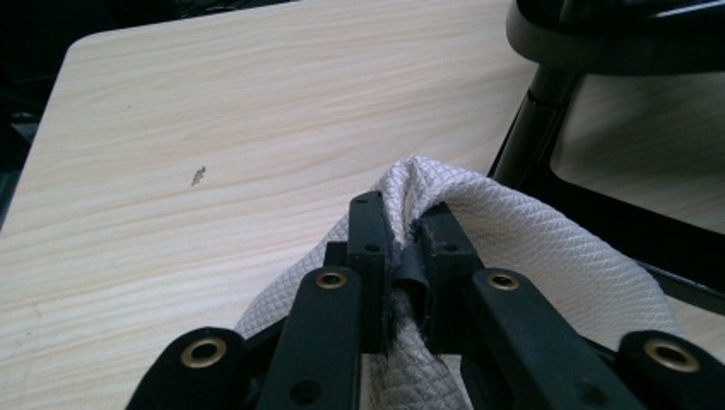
The spot at pixel (x=94, y=306) sits 0.181 m from the camera.
Relative to the camera, the spot at pixel (x=122, y=202) sits at a depth of 0.221 m.
From where the picture was taken, the spot at pixel (x=404, y=267) is about 0.088 m away.
Looking through the camera, the spot at pixel (x=269, y=152) is about 0.243 m away.
Comparing the spot at pixel (x=642, y=200) and the spot at pixel (x=35, y=380), the smaller distance from the camera belongs to the spot at pixel (x=35, y=380).
